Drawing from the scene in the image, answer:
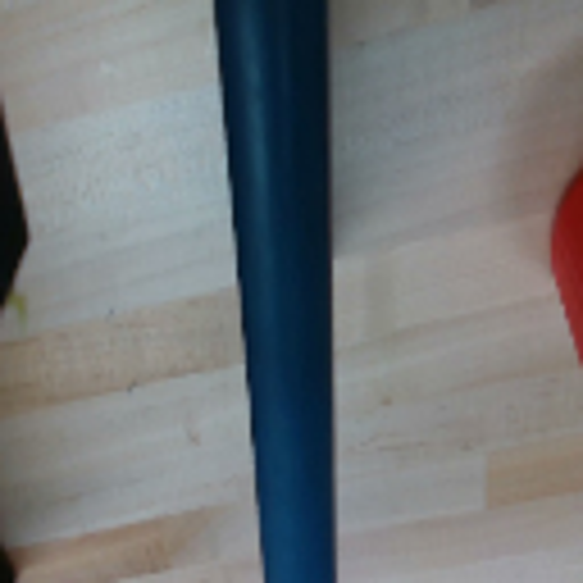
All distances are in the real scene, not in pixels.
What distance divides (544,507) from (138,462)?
0.23 m

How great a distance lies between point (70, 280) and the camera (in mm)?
249

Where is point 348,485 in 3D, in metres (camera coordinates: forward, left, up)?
(0.310, -0.031, -0.080)

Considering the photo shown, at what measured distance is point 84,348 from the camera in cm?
26.4

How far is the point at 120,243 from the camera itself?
0.24m

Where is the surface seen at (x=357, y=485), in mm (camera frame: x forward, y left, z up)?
(310, -36, -80)

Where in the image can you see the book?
(280, 284)

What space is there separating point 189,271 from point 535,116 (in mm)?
151

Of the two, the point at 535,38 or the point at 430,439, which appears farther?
the point at 430,439

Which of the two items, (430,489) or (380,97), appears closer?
(380,97)

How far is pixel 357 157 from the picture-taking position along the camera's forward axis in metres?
0.23

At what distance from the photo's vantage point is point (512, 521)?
1.066 feet

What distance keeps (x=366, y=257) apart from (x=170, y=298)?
89mm

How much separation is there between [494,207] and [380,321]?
0.206 feet

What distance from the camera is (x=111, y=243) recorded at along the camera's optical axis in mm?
242

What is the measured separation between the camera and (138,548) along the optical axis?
322mm

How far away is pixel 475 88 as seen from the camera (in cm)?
22.1
